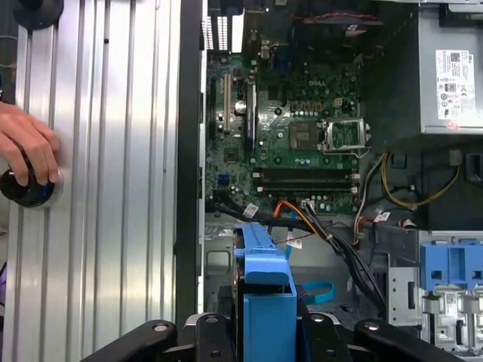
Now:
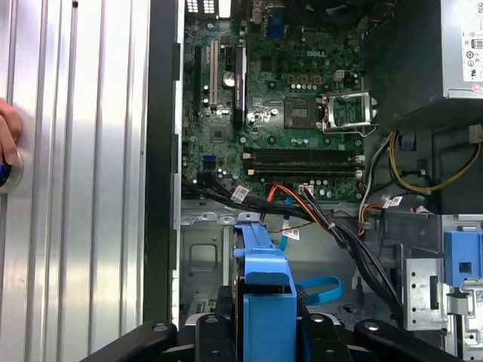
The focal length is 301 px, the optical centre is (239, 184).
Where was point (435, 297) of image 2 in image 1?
[412, 299]
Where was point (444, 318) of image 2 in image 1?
[420, 316]
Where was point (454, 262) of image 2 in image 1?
[427, 270]
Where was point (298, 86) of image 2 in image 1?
[301, 112]
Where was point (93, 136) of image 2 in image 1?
[122, 157]
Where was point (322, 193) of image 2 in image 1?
[322, 207]
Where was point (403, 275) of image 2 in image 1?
[387, 281]
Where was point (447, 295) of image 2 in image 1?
[423, 297]
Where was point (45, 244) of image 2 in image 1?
[82, 251]
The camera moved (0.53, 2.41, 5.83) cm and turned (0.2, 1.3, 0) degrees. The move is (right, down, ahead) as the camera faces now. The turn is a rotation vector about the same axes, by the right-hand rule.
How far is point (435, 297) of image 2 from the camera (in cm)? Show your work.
Same point in image 1: (412, 299)
Lens distortion: small
With the camera's turn undone = (412, 299) rotated by (-0.2, -1.3, 0) degrees = (403, 299)
Disparity in x = 403 - 435 = -32 px
Pixels from centre = 403 - 239 = 164 px
Depth = (focal length × move right - pixels from centre × move ahead) / disparity = (301 × 0.53 - 164 × 5.83) / (-32) = (159.53 - 956.12) / (-32) = -796.59 / (-32) = 24.9 cm
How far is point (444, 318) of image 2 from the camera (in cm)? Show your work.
Same point in image 1: (420, 316)
Lens distortion: small
With the camera's turn undone = (420, 316) rotated by (-0.2, -1.3, 0) degrees = (411, 315)
Disparity in x = 411 - 444 = -33 px
Pixels from centre = 411 - 239 = 172 px
Depth = (focal length × move right - pixels from centre × move ahead) / disparity = (301 × 0.53 - 172 × 5.83) / (-33) = (159.53 - 1002.76) / (-33) = -843.23 / (-33) = 25.6 cm
